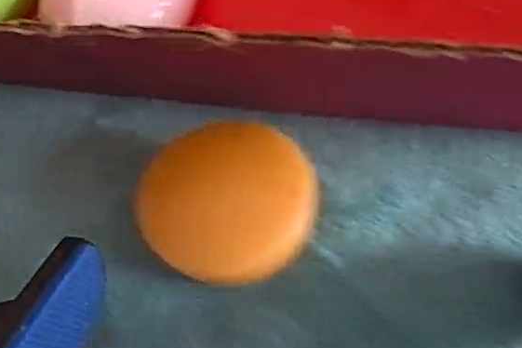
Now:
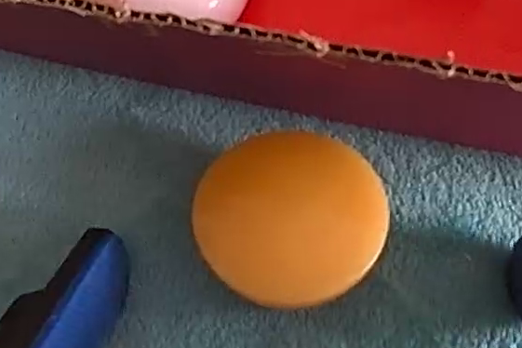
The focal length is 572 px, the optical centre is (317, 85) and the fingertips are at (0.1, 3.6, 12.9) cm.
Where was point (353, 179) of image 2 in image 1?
[280, 157]
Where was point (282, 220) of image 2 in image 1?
[217, 202]
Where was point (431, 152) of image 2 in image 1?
[370, 131]
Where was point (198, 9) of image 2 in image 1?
[141, 22]
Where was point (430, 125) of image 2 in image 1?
[358, 104]
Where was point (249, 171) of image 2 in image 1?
[185, 160]
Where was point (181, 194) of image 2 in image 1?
[138, 193]
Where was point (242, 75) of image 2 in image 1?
[176, 76]
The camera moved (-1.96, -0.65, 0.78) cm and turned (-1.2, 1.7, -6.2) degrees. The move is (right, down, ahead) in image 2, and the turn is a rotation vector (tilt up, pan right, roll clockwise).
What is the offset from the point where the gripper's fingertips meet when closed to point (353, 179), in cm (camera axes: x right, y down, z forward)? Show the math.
Match in image 1: (280, 157)
Lens distortion: small
Without the rotation = (280, 157) rotated by (1.2, -1.7, 6.2) degrees = (256, 140)
Disparity in x = 256 - 353 = -97 px
Pixels from centre = 256 - 317 = -61 px
Depth = (focal length * move right - pixels from centre * move ahead) / disparity = (572 * (-1.96) - (-61) * 0.78) / (-97) = (-1121.12 - (-47.58)) / (-97) = -1073.54 / (-97) = 11.1 cm
Right of the camera = (x - centre x) * depth / focal length = (353 - 317) * 11.1 / 572 = 0.7 cm
Down from the camera = (y - centre y) * depth / focal length = (179 - 85) * 11.1 / 572 = 1.8 cm
From the fingertips = (right, down, depth) - fingertips = (0.7, 1.8, 11.1) - (0.1, 3.6, 12.9) = (0.6, -1.8, -1.8) cm
Between the fingers? no
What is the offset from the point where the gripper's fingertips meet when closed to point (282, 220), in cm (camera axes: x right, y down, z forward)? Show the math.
Match in image 1: (217, 202)
Lens distortion: small
Without the rotation = (217, 202) rotated by (1.2, -1.7, 6.2) degrees = (188, 178)
Disparity in x = 188 - 282 = -94 px
Pixels from centre = 188 - 317 = -129 px
Depth = (focal length * move right - pixels from centre * move ahead) / disparity = (572 * (-1.96) - (-129) * 0.78) / (-94) = (-1121.12 - (-100.62)) / (-94) = -1020.5 / (-94) = 10.9 cm
Right of the camera = (x - centre x) * depth / focal length = (282 - 317) * 10.9 / 572 = -0.7 cm
Down from the camera = (y - centre y) * depth / focal length = (220 - 85) * 10.9 / 572 = 2.6 cm
From the fingertips = (right, down, depth) - fingertips = (-0.7, 2.6, 10.9) - (0.1, 3.6, 12.9) = (-0.8, -1.0, -2.0) cm
Between the fingers? maybe
